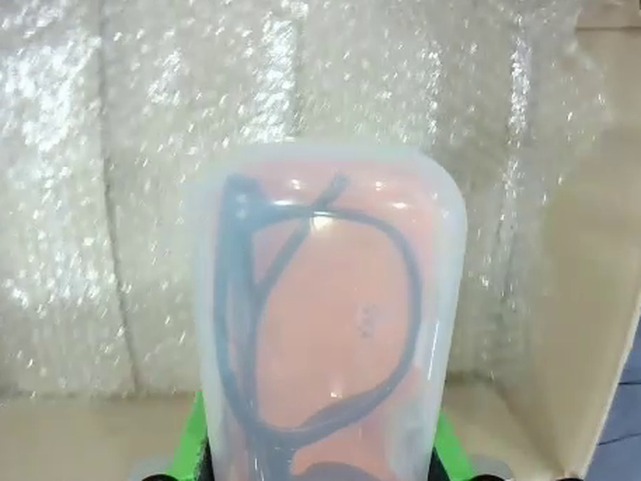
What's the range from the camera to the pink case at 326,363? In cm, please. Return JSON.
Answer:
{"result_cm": 11.0}
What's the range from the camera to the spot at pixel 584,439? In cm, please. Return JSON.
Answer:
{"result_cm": 20.4}
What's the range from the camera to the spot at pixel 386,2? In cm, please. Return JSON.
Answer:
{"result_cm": 22.3}
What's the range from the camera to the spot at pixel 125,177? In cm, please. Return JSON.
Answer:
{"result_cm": 24.2}
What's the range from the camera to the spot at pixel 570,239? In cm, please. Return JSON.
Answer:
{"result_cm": 22.0}
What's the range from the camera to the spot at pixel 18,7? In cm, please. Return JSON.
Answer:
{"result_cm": 20.5}
